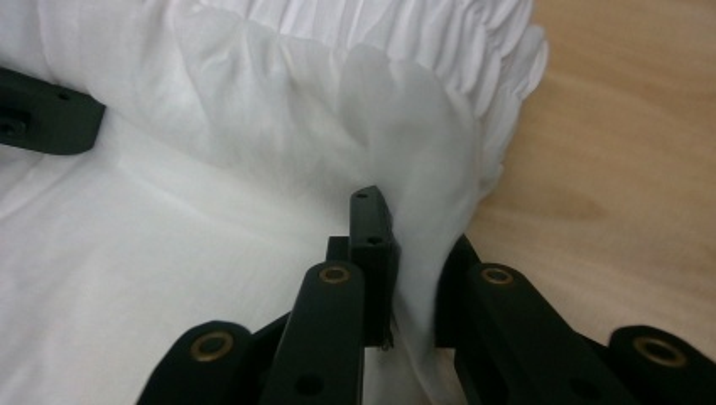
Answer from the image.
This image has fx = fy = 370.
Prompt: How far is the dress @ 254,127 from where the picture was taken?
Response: approx. 0.12m

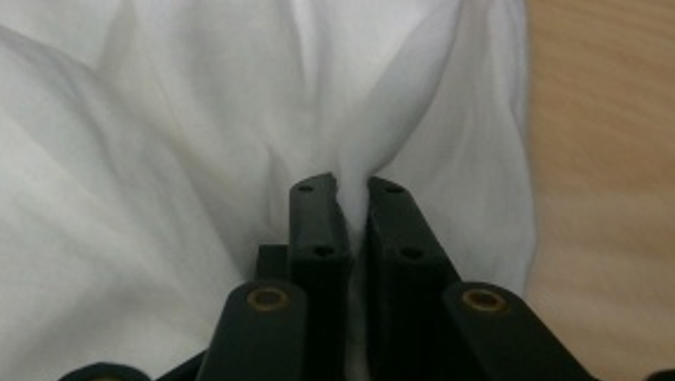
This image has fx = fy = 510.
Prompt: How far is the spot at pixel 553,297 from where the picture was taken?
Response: approx. 0.12m

